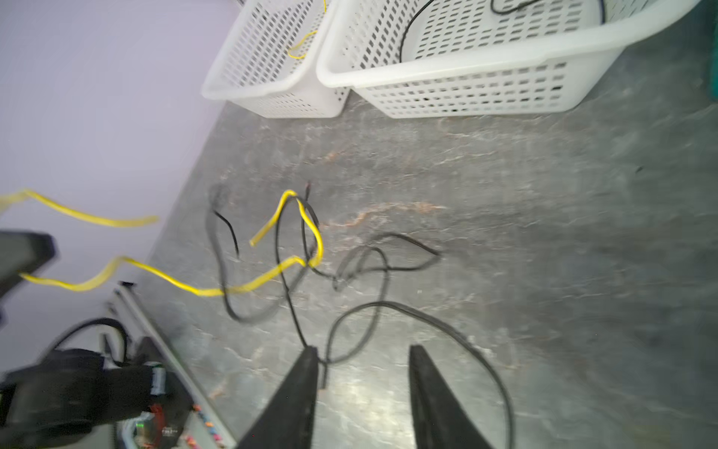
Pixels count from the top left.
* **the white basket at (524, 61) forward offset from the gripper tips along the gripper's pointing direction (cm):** 11.2
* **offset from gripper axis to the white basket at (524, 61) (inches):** 3.9 right and 3.8 up
